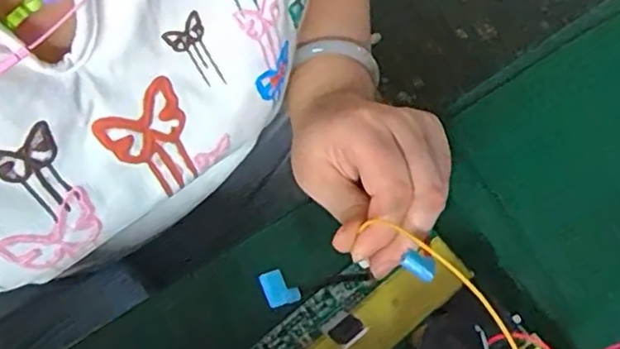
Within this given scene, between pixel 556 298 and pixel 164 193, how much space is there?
21.4 centimetres

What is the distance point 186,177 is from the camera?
12.62 inches

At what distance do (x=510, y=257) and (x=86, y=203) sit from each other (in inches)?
8.74

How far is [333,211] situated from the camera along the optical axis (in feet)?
1.124

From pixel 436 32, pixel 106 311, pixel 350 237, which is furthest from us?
pixel 436 32

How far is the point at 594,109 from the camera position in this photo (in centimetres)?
38.6

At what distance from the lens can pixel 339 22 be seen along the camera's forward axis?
398mm

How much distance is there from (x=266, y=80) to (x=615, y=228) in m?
0.214

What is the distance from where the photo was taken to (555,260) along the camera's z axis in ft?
1.152

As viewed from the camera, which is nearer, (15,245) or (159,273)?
(15,245)

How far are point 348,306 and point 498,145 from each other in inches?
4.99

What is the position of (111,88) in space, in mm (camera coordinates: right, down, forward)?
(-85, -37, 274)

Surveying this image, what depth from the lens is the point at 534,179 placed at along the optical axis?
0.366 meters

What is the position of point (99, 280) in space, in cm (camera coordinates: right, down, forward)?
(-17.6, 8.9, 53.5)

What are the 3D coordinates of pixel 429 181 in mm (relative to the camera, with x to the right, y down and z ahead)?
(58, 3, 312)

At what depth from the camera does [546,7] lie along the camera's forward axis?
870 millimetres

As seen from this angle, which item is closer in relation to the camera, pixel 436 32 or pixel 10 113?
pixel 10 113

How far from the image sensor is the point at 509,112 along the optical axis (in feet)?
1.238

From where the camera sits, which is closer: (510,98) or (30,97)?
(30,97)

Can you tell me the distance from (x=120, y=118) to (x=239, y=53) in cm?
6.3

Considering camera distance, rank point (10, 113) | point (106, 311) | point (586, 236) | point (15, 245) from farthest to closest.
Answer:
point (106, 311)
point (586, 236)
point (15, 245)
point (10, 113)

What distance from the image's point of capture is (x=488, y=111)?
1.226 feet

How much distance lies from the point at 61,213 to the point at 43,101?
0.054 metres
